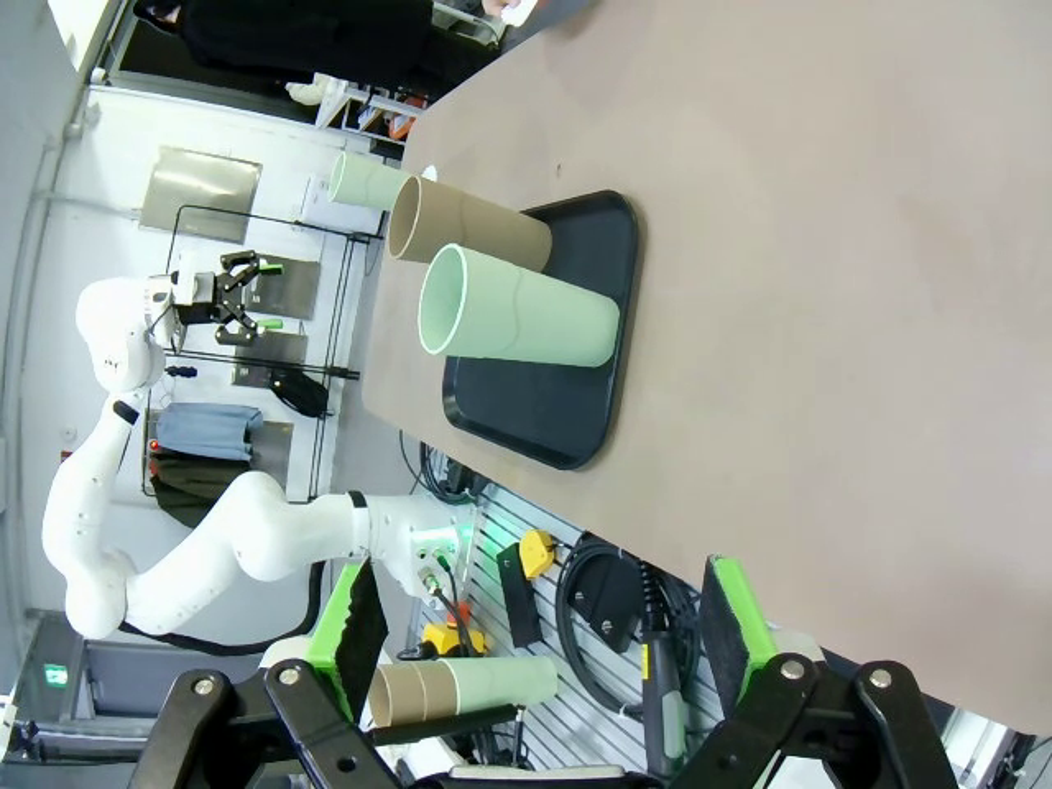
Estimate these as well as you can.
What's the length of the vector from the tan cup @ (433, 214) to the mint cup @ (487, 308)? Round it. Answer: Roughly 16 cm in a straight line.
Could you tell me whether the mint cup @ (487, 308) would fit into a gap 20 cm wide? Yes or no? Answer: yes
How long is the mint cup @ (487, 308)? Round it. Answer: I'd put the mint cup @ (487, 308) at 17 cm.
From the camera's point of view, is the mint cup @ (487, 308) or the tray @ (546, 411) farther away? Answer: The tray is deeper.
